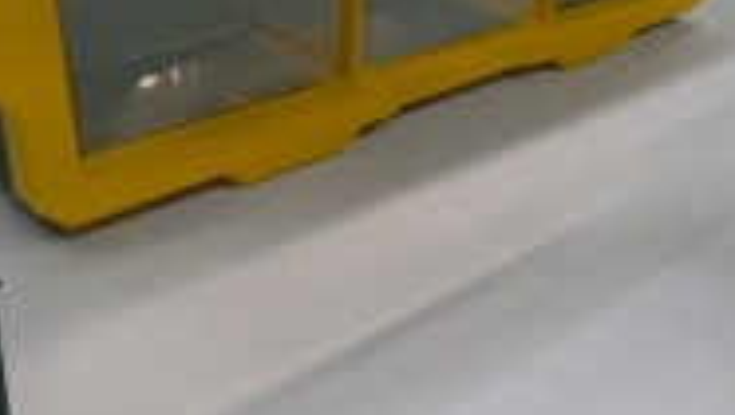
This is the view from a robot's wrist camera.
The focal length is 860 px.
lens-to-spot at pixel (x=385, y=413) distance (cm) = 22.5
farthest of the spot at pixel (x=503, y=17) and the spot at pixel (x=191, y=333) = spot at pixel (x=503, y=17)
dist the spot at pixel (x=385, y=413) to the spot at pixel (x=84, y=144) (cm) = 13.4
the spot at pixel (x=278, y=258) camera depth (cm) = 28.1
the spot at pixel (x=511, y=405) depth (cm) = 23.1
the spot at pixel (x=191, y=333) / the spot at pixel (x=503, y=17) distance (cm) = 23.0
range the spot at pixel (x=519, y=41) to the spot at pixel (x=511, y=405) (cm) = 21.5
